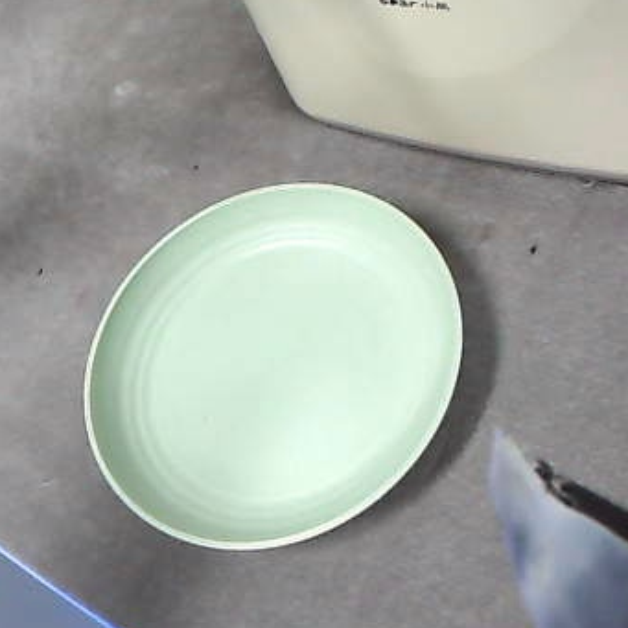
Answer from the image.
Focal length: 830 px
Determine if the plate located at (275, 360) is positioned left of the end effector. (Y/N)
N
How much approach distance remains between the fingertips and the plate located at (275, 360)?
27.5 cm
